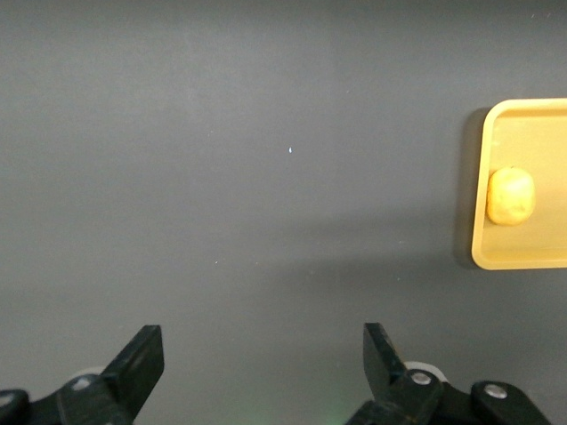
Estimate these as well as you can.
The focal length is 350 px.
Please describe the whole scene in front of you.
I'm looking at a mostly bare grey surface with a few tiny pale specks on it. On the right, partly cut off by the edge of the view, is a yellow tray with a rounded yellow object inside. My two black gripper fingers reach in from the bottom corners.
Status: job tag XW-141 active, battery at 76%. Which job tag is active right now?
The active job tag is XW-141.
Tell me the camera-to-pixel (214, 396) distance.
62.5 cm
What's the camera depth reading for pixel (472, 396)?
9.8 cm
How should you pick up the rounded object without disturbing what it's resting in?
Close the fingers gently around its sides from above, keeping them clear of the raised rim next to it.
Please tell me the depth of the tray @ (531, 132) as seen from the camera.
53.2 cm
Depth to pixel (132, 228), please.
55.8 cm
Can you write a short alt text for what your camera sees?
A yellow tray holding a rounded yellow object sits on a plain grey surface, with two black gripper fingers at the bottom of the view.
